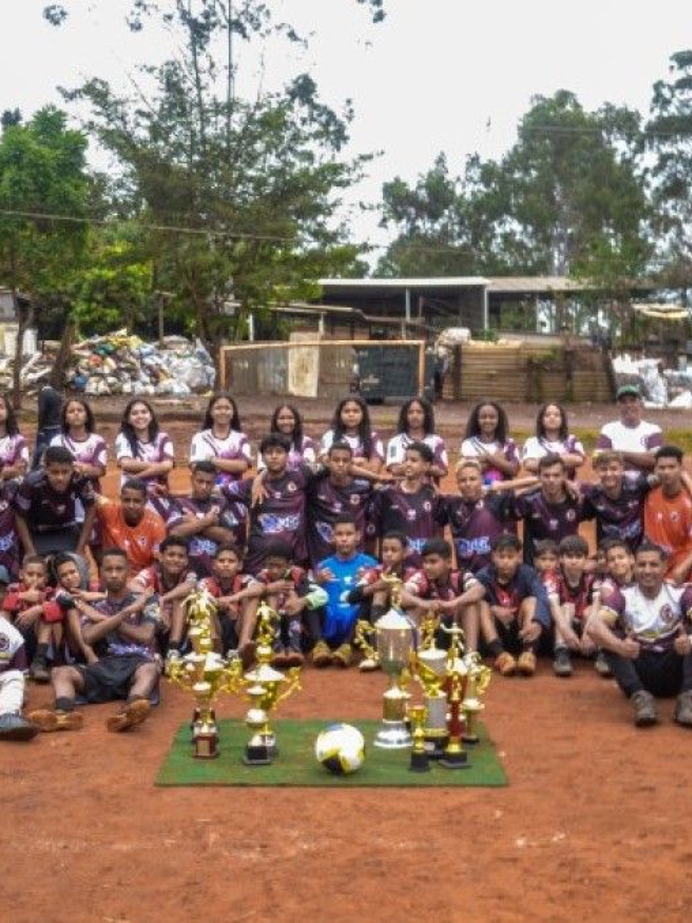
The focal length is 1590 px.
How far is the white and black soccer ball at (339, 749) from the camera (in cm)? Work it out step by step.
Edges: (340, 722), (340, 775)
Real span ~ 24.4 cm
Span in the image = 775 - 722 = 53 px
Depth = focal length * real span / span in the image = 1590 * 24.4 / 53 = 732.0 cm
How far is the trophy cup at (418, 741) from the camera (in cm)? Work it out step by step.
Edges: (420, 704), (420, 772)
Real span ~ 32.0 cm
Span in the image = 772 - 704 = 68 px
Depth = focal length * real span / span in the image = 1590 * 32.0 / 68 = 748.2 cm
